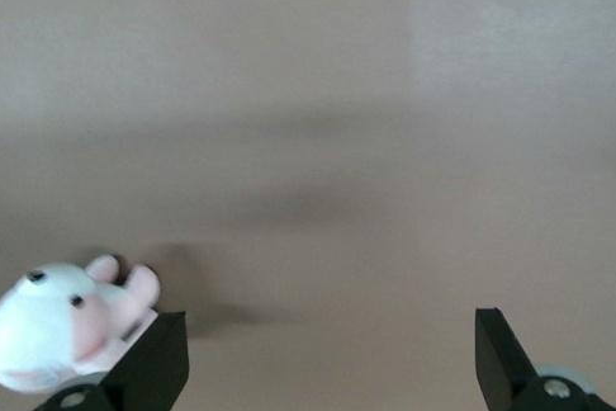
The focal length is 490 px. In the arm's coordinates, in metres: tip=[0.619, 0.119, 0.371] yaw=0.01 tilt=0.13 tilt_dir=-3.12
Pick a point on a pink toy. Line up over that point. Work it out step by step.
Pink toy: at (64, 325)
Spot straight below the gripper: (397, 154)
Error right in the picture ≈ -0.298 m
Error up in the picture ≈ -0.139 m
Picture right, in the arm's axes = (cos(yaw), sin(yaw)) = (cos(0.01), sin(0.01)) = (1.000, 0.010)
Picture up, in the arm's axes = (-sin(yaw), cos(yaw)) = (-0.010, 1.000)
Move = error right × picture right + error up × picture up = -0.298 × (1.000, 0.010) + (-0.139) × (-0.010, 1.000) = (-0.297, -0.142) m
Target = tip + move = (0.619, 0.119) + (-0.297, -0.142) = (0.322, -0.023) m
Length of the move = √((-0.297)² + (-0.142)²) = 0.329 m
Lined up to begin with (within 0.02 m)? 0.329 ≥ 0.02, so no
